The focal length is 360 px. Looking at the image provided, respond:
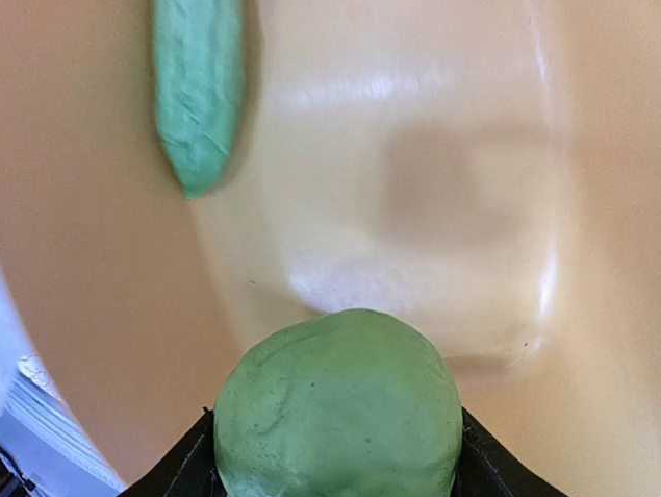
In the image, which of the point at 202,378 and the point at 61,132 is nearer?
the point at 61,132

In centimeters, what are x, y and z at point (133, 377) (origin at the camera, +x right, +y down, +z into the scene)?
(-7.7, 5.0, 11.8)

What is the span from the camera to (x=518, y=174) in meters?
0.149

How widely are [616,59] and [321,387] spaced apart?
0.496ft

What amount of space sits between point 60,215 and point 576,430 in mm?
226

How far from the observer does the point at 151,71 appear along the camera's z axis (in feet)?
0.424

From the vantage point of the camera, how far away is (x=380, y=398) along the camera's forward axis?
0.222 feet

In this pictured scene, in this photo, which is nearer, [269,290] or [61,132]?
[61,132]

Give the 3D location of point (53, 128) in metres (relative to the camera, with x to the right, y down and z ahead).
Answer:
(-0.090, -0.039, 0.087)

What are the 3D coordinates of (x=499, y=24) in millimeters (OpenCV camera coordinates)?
(77, -102, 127)

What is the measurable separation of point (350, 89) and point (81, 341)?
14.9 centimetres

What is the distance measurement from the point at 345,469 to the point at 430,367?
0.099ft

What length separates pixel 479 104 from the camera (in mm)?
142

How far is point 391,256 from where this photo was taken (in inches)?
6.89

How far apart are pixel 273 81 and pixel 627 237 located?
0.559 feet

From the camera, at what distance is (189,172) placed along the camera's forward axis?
14.6 centimetres

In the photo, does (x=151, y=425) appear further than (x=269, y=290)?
No

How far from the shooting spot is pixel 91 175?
0.104 metres

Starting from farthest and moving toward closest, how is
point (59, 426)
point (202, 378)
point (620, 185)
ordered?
point (59, 426), point (202, 378), point (620, 185)

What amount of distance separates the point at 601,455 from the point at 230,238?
0.702 ft

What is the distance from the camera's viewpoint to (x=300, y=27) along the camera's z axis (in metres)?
0.143

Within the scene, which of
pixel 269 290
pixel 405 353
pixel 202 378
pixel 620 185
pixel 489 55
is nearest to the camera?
pixel 405 353

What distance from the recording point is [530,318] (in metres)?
0.171
